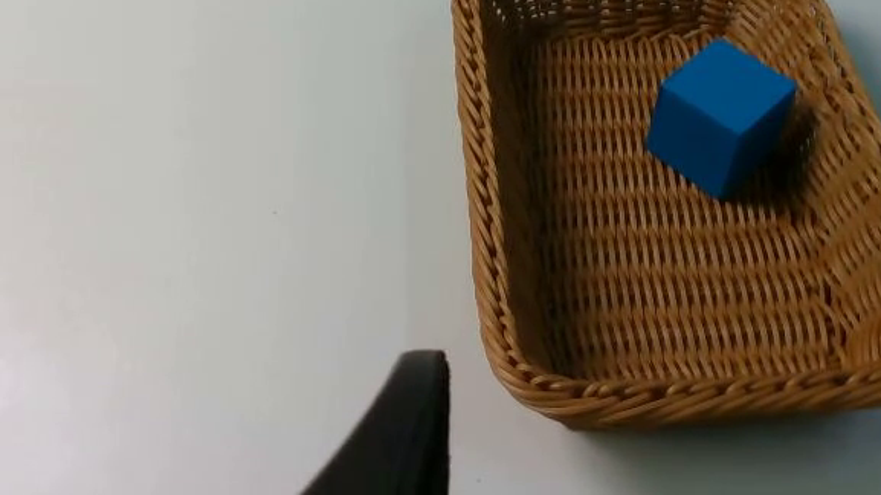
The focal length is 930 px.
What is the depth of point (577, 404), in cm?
35.3
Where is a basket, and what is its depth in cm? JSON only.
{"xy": [646, 303], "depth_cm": 44.7}
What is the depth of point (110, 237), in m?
0.473
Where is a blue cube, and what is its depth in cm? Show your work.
Location: (724, 104)
Edges: (679, 171), (757, 59)
Apparent span = sqrt((757 - 679)^2 + (171 - 59)^2) = 136 px
Real span: about 6.9 cm
Distance from the camera = focal length * real span / apparent span = 930 * 6.9 / 136 = 47.2 cm
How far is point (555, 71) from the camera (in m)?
0.551
